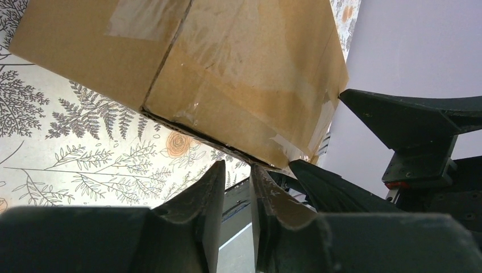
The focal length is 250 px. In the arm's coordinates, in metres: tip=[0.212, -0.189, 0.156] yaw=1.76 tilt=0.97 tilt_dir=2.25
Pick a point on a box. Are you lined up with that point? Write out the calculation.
Box: at (226, 67)
Spot straight below the gripper: (115, 114)
Offset right in the image ≈ -0.013 m (measured in the arm's xy plane; from this camera angle, the point appears right of the landing spot)
Offset up in the image ≈ 0.063 m
Image right, in the arm's axes = (cos(yaw), sin(yaw)) = (cos(1.76), sin(1.76)) = (-0.188, 0.982)
Image up, in the arm's axes = (-sin(yaw), cos(yaw)) = (-0.982, -0.188)
Move = offset right × image right + offset up × image up = -0.013 × (-0.188, 0.982) + 0.063 × (-0.982, -0.188) = (-0.059, -0.025) m
Target = tip + move = (0.212, -0.189) + (-0.059, -0.025) = (0.153, -0.214) m
Length of the move = √((-0.059)² + (-0.025)²) = 0.064 m
Lined up (within 0.02 m)? 0.064 ≥ 0.02, so no
